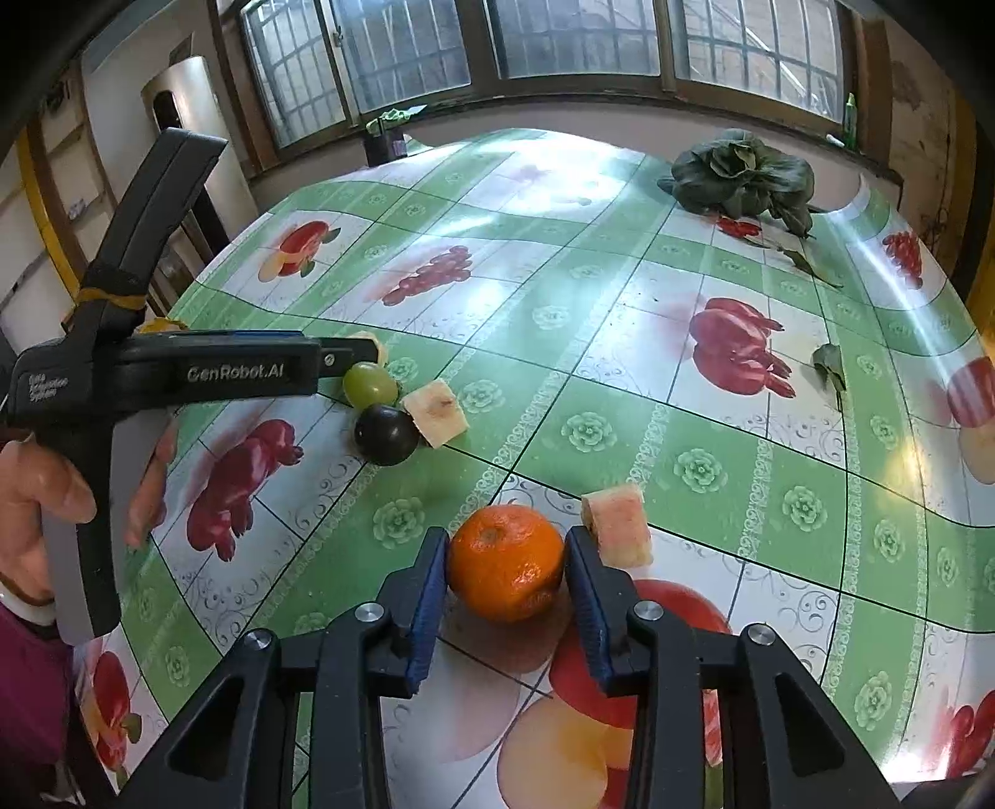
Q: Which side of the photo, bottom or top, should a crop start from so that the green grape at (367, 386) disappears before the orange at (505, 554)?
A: top
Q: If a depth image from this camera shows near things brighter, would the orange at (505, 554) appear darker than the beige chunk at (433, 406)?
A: no
